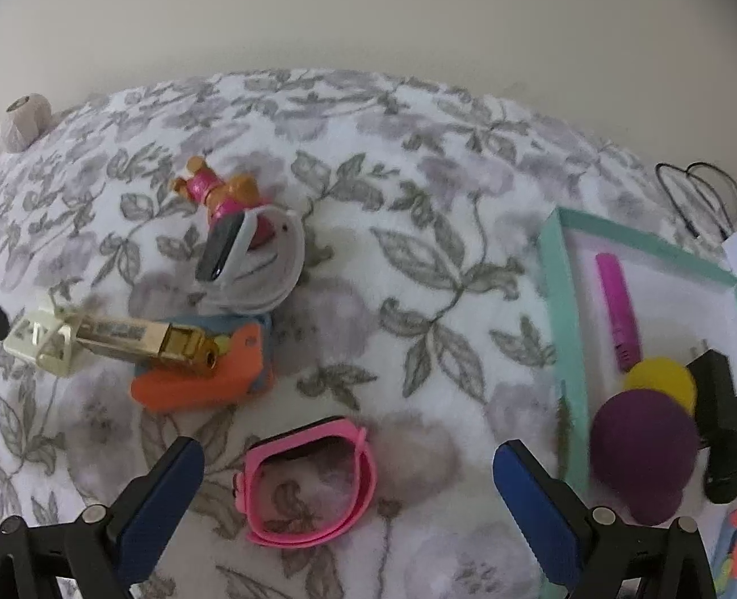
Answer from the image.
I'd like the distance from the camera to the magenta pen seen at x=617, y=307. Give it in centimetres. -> 17.2
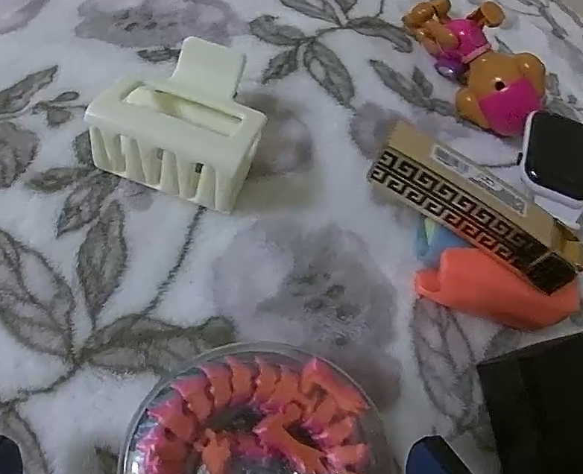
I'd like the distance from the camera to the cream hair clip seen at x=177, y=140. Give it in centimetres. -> 12.7
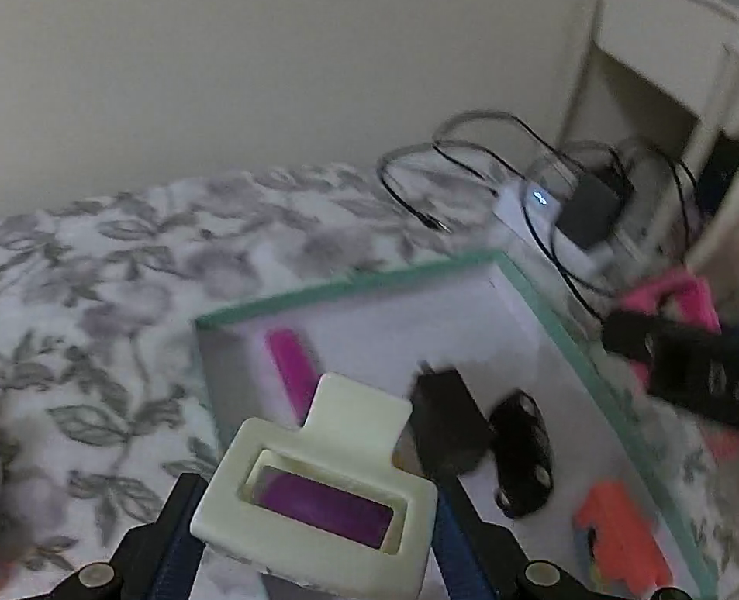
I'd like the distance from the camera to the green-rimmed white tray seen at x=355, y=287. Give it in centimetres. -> 31.2
